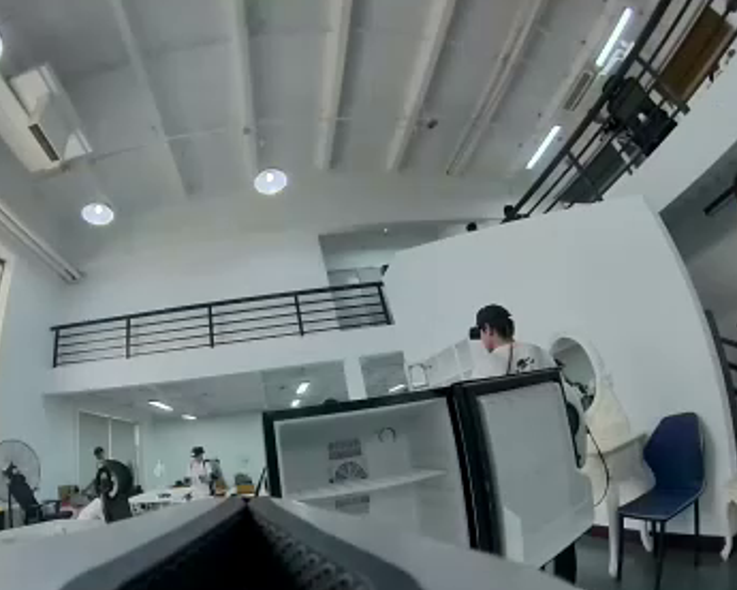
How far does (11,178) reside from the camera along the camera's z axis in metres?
2.797

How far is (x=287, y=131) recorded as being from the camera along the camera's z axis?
509.5cm

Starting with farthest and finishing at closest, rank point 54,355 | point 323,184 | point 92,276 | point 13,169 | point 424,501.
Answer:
point 323,184
point 92,276
point 54,355
point 13,169
point 424,501

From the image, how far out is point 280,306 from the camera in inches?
196.29

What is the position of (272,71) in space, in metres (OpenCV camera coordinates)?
(-1.140, -3.264, 4.158)

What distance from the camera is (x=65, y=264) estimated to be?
12.514 ft

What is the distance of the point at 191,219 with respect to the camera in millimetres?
5328

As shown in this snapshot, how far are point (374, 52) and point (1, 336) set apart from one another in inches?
271.07

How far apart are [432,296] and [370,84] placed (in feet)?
11.316

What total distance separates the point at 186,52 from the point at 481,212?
567.9cm

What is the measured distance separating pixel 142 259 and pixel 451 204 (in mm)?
5915

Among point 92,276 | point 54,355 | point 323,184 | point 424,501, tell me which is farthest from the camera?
point 323,184

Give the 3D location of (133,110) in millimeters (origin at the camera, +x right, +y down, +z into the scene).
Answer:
(-3048, -2813, 3514)

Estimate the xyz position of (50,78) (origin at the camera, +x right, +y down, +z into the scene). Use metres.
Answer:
(-3.422, -2.877, 2.301)

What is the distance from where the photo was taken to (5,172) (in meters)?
2.654

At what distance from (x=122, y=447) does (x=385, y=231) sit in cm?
659.4

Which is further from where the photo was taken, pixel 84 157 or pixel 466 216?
pixel 466 216

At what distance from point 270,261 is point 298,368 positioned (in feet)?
6.154

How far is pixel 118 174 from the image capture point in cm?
415.2

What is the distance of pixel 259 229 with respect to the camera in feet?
17.999

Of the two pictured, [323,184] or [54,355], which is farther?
[323,184]

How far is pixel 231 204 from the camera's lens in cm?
561.9

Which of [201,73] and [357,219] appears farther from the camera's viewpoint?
[357,219]
